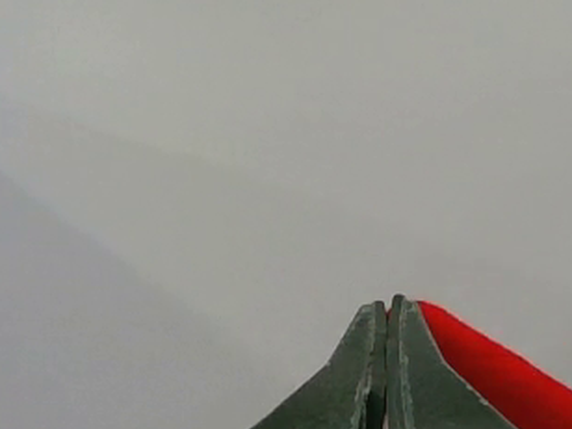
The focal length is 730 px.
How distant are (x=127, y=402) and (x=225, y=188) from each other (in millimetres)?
222

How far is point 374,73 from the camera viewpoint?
69.6 cm

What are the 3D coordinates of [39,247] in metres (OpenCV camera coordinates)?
(-0.221, 0.031, 0.698)

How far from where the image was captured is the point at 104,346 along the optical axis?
27.79 inches

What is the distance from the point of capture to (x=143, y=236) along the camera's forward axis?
2.298 feet

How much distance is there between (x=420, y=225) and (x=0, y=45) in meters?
0.41

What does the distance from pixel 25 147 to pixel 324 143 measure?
268 mm

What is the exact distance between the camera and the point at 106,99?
2.267ft

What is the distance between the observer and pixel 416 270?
0.71m

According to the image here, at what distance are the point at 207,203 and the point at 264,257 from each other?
74 mm

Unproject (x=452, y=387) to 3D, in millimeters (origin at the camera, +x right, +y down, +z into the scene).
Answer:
(23, 24, 97)

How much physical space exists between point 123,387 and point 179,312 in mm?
87

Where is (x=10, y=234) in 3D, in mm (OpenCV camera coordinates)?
(-246, 19, 697)

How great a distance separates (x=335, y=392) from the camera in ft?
0.32

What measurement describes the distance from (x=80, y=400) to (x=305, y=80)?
36.5 cm

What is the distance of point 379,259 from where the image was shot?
70.9 centimetres

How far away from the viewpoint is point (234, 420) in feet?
2.34

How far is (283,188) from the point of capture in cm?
70.1
